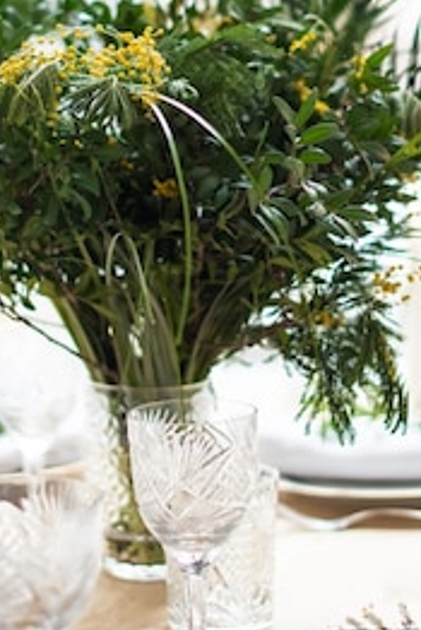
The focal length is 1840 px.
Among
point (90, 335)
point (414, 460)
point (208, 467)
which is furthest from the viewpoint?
point (414, 460)

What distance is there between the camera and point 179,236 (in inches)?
56.5

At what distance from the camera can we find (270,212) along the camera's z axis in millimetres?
1309

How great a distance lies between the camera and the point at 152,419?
1310 millimetres

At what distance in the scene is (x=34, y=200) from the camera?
4.55 feet

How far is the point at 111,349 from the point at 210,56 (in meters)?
0.28

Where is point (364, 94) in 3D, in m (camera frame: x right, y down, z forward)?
(0.12, -0.17, 1.45)

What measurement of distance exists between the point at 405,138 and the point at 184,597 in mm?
414

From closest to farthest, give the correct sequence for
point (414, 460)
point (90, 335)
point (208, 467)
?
point (208, 467), point (90, 335), point (414, 460)

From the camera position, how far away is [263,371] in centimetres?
228

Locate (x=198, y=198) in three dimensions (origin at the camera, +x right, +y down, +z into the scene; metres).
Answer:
(-0.01, -0.09, 1.39)

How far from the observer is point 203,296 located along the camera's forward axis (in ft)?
4.86

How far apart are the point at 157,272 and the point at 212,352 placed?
0.33ft

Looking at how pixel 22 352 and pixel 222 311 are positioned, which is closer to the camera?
pixel 222 311

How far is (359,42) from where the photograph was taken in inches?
67.2

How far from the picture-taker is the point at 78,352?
154cm

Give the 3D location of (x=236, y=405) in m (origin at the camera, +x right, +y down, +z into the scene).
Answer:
(0.02, 0.07, 1.38)

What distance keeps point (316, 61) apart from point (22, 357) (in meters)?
0.46

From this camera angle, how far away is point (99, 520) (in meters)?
1.07

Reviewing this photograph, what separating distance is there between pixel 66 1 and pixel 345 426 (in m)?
0.45

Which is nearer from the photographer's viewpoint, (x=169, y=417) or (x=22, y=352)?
(x=169, y=417)

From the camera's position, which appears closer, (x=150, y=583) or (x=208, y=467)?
(x=208, y=467)

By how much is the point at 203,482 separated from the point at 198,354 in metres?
0.24
